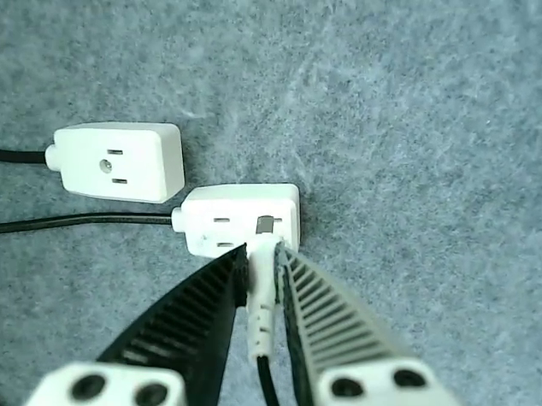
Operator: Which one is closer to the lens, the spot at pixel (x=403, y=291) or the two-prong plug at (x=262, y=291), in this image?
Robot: the two-prong plug at (x=262, y=291)
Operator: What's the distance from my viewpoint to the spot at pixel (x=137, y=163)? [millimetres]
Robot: 153 millimetres
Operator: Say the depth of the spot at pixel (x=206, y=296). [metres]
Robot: 0.106 metres
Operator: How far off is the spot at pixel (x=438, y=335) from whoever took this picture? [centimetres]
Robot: 20.1 centimetres
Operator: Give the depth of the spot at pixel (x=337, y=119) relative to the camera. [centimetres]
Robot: 16.4 centimetres
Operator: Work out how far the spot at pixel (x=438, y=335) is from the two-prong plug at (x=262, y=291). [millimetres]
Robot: 121 millimetres
